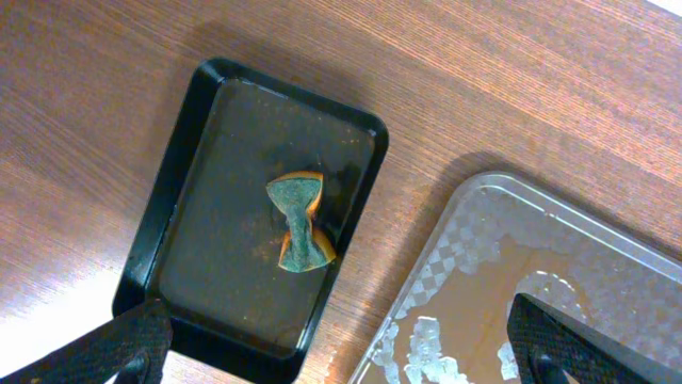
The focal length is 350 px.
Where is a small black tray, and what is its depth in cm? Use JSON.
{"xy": [259, 131], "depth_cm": 35.0}
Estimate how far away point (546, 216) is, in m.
0.345
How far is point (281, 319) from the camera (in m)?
0.358
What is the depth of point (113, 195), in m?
0.359
